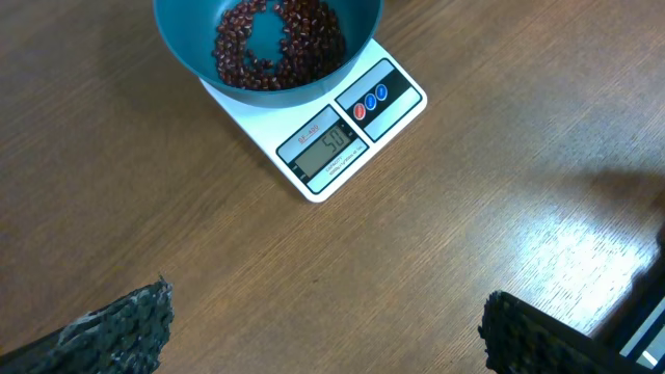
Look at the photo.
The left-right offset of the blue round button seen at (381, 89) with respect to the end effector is 4.7cm right.
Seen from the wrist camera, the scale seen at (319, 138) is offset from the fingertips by 1.2cm left.
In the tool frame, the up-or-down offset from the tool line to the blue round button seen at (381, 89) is 1.4cm up.
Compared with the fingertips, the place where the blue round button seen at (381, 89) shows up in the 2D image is higher.
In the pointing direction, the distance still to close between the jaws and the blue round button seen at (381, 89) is 26.1cm.
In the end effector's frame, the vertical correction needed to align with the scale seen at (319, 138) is 2.4cm down.
